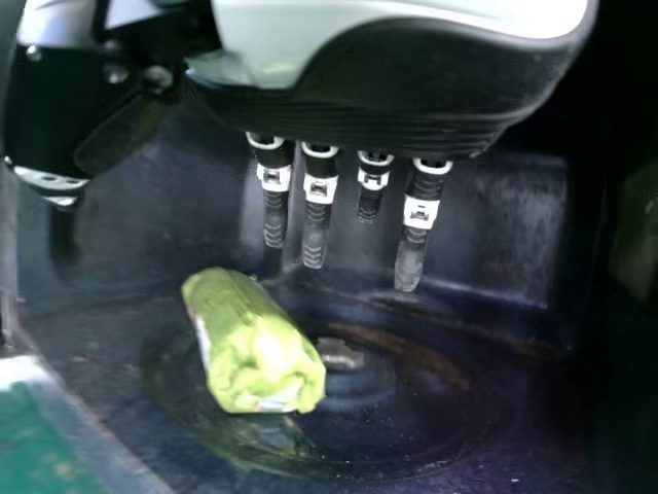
Of pixel <42, 265> and pixel <553, 204>, which lies nearer to the camera?
Answer:
Pixel <42, 265>.
So how far away from us is pixel <586, 312> in this picture?
Answer:
About 25.1 centimetres.
distance from camera to pixel <125, 242>?
Answer:
About 25.4 centimetres.
Tell me the distance from the viewpoint to pixel <563, 347>.
Answer:
About 25.4 centimetres.
What's the distance between pixel <586, 312> and pixel <553, 204>?
Answer:
About 9.4 centimetres.
